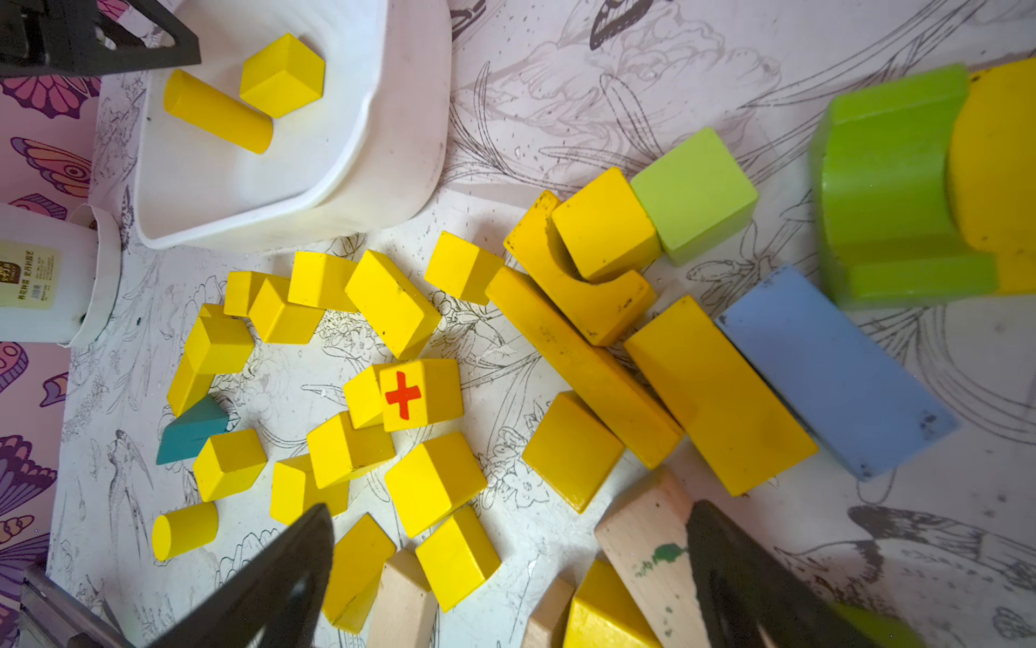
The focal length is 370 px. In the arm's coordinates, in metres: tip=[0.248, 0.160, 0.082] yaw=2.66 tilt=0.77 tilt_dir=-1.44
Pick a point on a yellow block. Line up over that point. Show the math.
Yellow block: at (620, 401)
Spot straight below the gripper: (569, 482)
Error right in the image: about 0.019 m
Error up in the image: about 0.028 m
Image right, in the arm's axes = (cos(yaw), sin(yaw)) = (cos(2.66), sin(2.66)) = (-0.886, 0.463)
Image up, in the arm's axes = (-sin(yaw), cos(yaw)) = (-0.463, -0.886)
Move = error right * image right + error up * image up = 0.019 * (-0.886, 0.463) + 0.028 * (-0.463, -0.886) = (-0.030, -0.016) m
New position = tip + move = (0.248, 0.160) + (-0.030, -0.016) = (0.218, 0.144) m
Length of the move = sqrt((-0.030)^2 + (-0.016)^2) = 0.034 m
Lined up before the move (within 0.02 m)? 0.034 >= 0.02, so no
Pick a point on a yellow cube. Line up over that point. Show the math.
Yellow cube: at (282, 75)
Spot straight below the gripper: (569, 482)
Error right in the image: about -0.201 m
Error up in the image: about 0.227 m
Image right, in the arm's axes = (cos(yaw), sin(yaw)) = (cos(2.66), sin(2.66)) = (-0.886, 0.463)
Image up, in the arm's axes = (-sin(yaw), cos(yaw)) = (-0.463, -0.886)
Move = error right * image right + error up * image up = -0.201 * (-0.886, 0.463) + 0.227 * (-0.463, -0.886) = (0.073, -0.294) m
New position = tip + move = (0.248, 0.160) + (0.073, -0.294) = (0.321, -0.134) m
Length of the move = sqrt(0.073^2 + (-0.294)^2) = 0.303 m
Lined up before the move (within 0.02 m)? 0.303 >= 0.02, so no
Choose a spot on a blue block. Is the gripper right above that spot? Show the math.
Blue block: at (861, 403)
Spot straight below the gripper: (569, 482)
Error right in the image: about 0.087 m
Error up in the image: about 0.030 m
Image right, in the arm's axes = (cos(yaw), sin(yaw)) = (cos(2.66), sin(2.66)) = (-0.886, 0.463)
Image up, in the arm's axes = (-sin(yaw), cos(yaw)) = (-0.463, -0.886)
Move = error right * image right + error up * image up = 0.087 * (-0.886, 0.463) + 0.030 * (-0.463, -0.886) = (-0.091, 0.014) m
New position = tip + move = (0.248, 0.160) + (-0.091, 0.014) = (0.157, 0.174) m
Length of the move = sqrt((-0.091)^2 + 0.014^2) = 0.092 m
Lined up (within 0.02 m)? 0.092 >= 0.02, so no
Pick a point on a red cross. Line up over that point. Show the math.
Red cross: at (404, 395)
Spot straight below the gripper: (569, 482)
Error right in the image: about -0.081 m
Error up in the image: about 0.028 m
Image right, in the arm's axes = (cos(yaw), sin(yaw)) = (cos(2.66), sin(2.66)) = (-0.886, 0.463)
Image up, in the arm's axes = (-sin(yaw), cos(yaw)) = (-0.463, -0.886)
Move = error right * image right + error up * image up = -0.081 * (-0.886, 0.463) + 0.028 * (-0.463, -0.886) = (0.059, -0.062) m
New position = tip + move = (0.248, 0.160) + (0.059, -0.062) = (0.307, 0.098) m
Length of the move = sqrt(0.059^2 + (-0.062)^2) = 0.086 m
Lined up before the move (within 0.02 m)? 0.086 >= 0.02, so no
